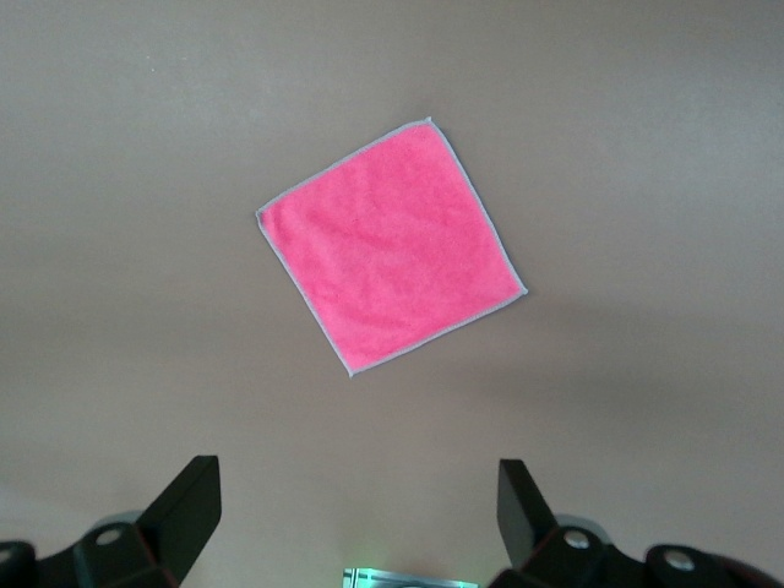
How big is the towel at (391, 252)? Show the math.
Physical size ≈ 23.7 cm
Edge pixels: (341, 160), (436, 336)
Apparent size = √((436 - 341)² + (336 - 160)²) = 200 px
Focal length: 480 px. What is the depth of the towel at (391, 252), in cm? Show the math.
Depth = focal length × physical size / apparent size = 480 × 23.7 / 200 = 56.9 cm
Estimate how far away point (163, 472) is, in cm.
65.4
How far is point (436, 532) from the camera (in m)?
0.660
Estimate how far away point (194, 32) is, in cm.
51.2
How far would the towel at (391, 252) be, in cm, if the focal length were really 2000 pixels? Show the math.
Depth = focal length × physical size / apparent size = 2000 × 23.7 / 200 = 237.0 cm
